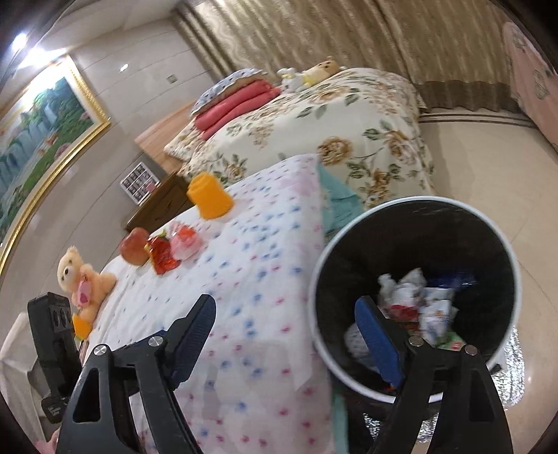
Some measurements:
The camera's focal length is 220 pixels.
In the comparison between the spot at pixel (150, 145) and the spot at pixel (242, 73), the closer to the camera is the spot at pixel (242, 73).
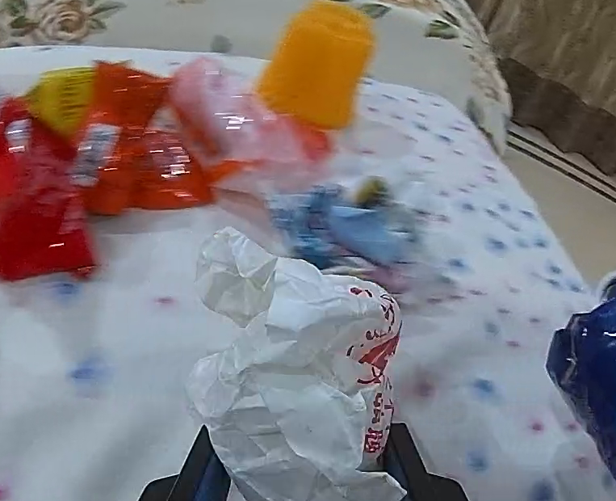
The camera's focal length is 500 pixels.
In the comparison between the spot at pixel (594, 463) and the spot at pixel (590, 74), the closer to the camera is the spot at pixel (594, 463).
